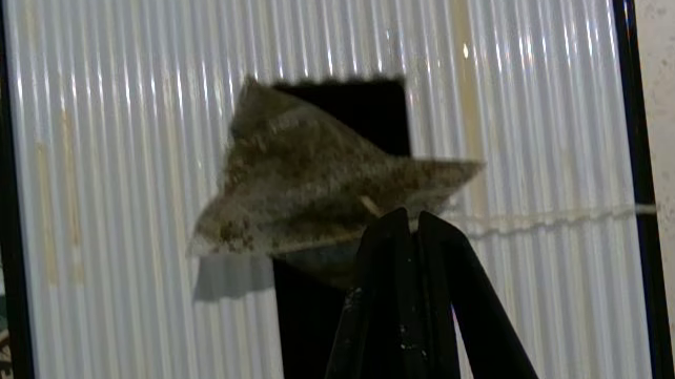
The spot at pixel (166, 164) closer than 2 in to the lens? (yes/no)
no
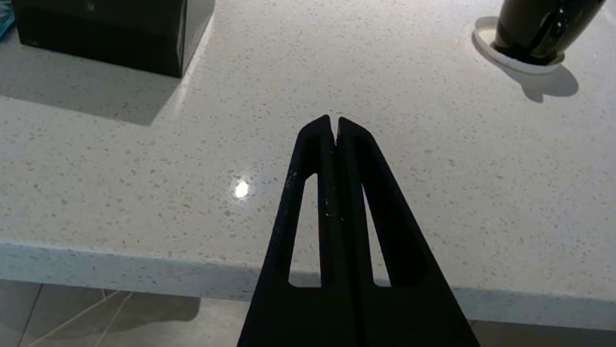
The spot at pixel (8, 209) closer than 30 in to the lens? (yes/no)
yes
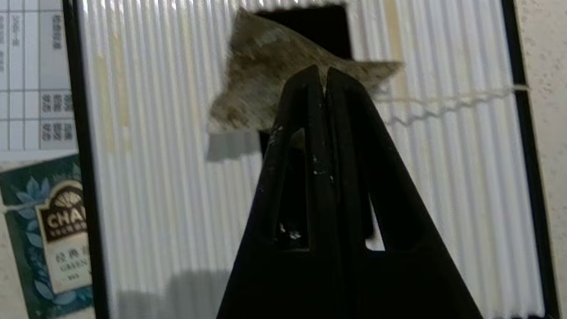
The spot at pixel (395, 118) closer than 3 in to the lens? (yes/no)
no
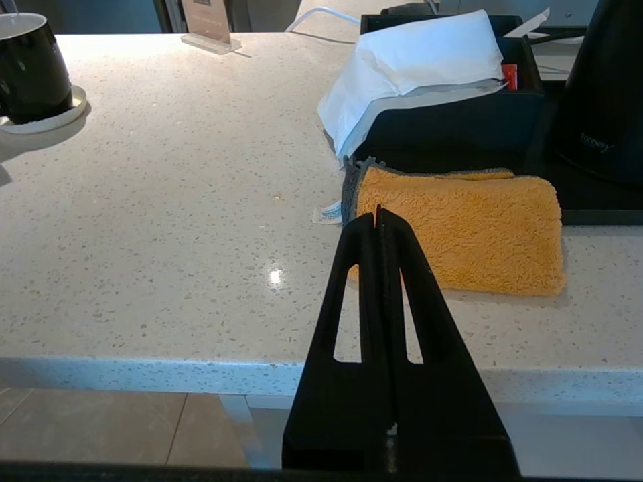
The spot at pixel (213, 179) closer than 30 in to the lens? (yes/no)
yes
